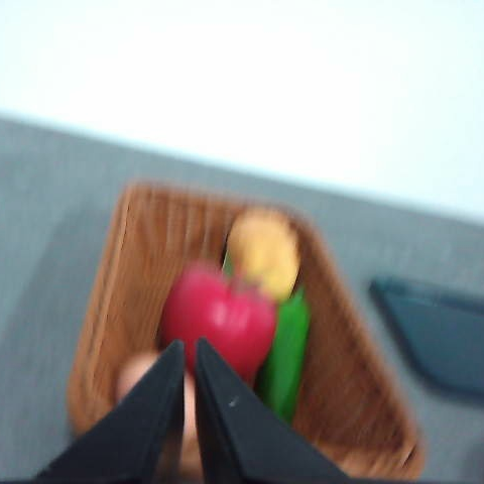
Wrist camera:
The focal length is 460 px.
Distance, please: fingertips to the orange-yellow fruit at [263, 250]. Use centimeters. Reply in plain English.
The orange-yellow fruit at [263, 250] sits 29 cm from the gripper's fingertips.
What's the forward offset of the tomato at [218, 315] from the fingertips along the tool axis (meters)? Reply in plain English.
In the gripper's forward direction, the gap from the tips to the tomato at [218, 315] measures 0.15 m.
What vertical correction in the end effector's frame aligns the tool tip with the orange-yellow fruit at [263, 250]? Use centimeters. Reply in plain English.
The up/down move of the end effector in its own frame that lines it up with the orange-yellow fruit at [263, 250] is 8 cm down.
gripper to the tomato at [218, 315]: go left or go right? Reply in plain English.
Aligning the TCP with the tomato at [218, 315] requires a shift to the right.
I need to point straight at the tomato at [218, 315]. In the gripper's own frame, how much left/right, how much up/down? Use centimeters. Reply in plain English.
The in-plane displacement from the gripper axis to the tomato at [218, 315] amounts to 2 cm right and 7 cm down.
